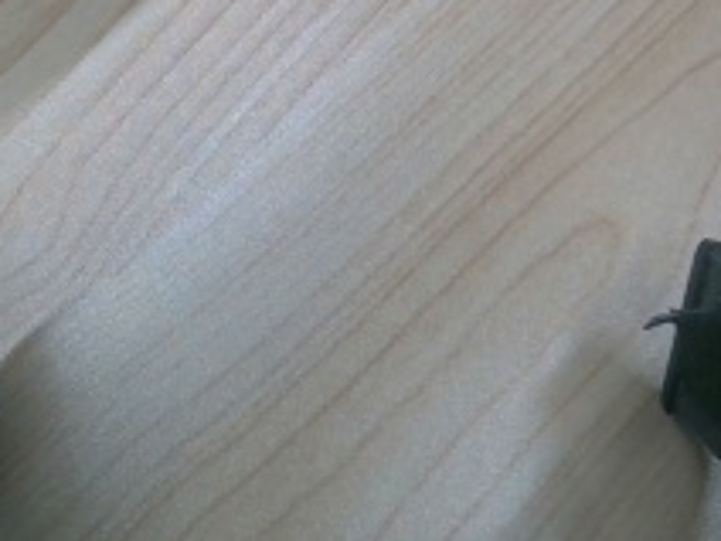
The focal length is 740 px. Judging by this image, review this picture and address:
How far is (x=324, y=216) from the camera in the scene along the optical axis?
0.109 metres

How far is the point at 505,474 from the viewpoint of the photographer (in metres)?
0.096

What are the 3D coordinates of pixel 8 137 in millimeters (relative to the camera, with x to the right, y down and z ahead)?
(-54, -20, 108)

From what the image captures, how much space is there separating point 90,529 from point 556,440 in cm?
6.0

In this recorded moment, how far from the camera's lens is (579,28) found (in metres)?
0.128

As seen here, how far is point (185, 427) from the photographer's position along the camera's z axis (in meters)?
0.094

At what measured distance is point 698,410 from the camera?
9.6cm

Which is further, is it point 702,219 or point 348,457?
point 702,219

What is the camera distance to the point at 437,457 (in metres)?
0.096

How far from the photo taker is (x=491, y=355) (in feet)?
0.337

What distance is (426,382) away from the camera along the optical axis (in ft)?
0.328

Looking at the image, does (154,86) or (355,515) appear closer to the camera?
(355,515)

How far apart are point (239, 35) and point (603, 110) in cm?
5.9

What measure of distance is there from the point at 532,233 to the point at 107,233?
0.062 metres

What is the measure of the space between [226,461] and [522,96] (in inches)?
2.87

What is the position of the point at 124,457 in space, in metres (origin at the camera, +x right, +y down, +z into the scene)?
(-0.030, 0.024, 0.091)

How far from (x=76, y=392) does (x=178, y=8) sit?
0.067 metres

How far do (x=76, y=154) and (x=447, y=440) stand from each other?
68 millimetres

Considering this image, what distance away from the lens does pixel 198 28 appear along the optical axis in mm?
120

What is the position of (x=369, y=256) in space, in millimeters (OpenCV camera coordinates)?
(1, -2, 107)
